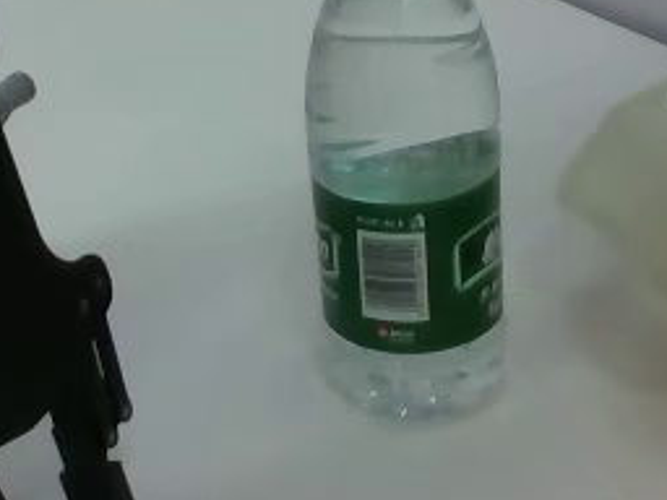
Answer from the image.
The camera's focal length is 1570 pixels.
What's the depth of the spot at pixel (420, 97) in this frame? roughly 46.8 centimetres
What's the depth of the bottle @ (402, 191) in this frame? roughly 47.7 centimetres
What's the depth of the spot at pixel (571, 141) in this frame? roughly 69.4 centimetres
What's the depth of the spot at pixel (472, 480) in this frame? roughly 49.3 centimetres
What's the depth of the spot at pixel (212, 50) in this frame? roughly 82.0 centimetres
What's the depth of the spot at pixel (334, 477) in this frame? roughly 49.8 centimetres
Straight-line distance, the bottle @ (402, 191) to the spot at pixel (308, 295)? roughly 12.6 centimetres
